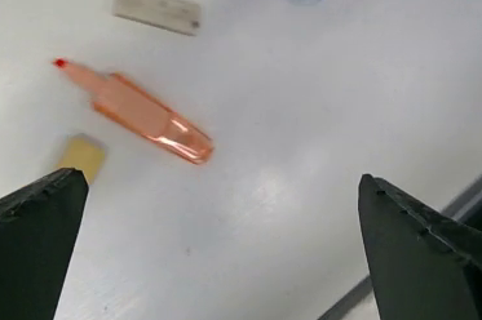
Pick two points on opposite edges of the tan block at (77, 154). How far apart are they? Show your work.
Real size ≈ 2.4 cm
Edge pixels: (64, 148), (101, 167)
Apparent size = √((101 - 64)² + (167 - 148)²) = 42 px
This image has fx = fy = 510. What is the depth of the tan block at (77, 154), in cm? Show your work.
Depth = focal length · real size / apparent size = 510 · 2.4 / 42 = 29.1 cm
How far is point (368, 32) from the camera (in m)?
0.402
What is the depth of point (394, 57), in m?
0.413
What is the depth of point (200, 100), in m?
0.346
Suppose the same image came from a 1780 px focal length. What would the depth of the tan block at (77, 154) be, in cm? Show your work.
Depth = focal length · real size / apparent size = 1780 · 2.4 / 42 = 101.7 cm
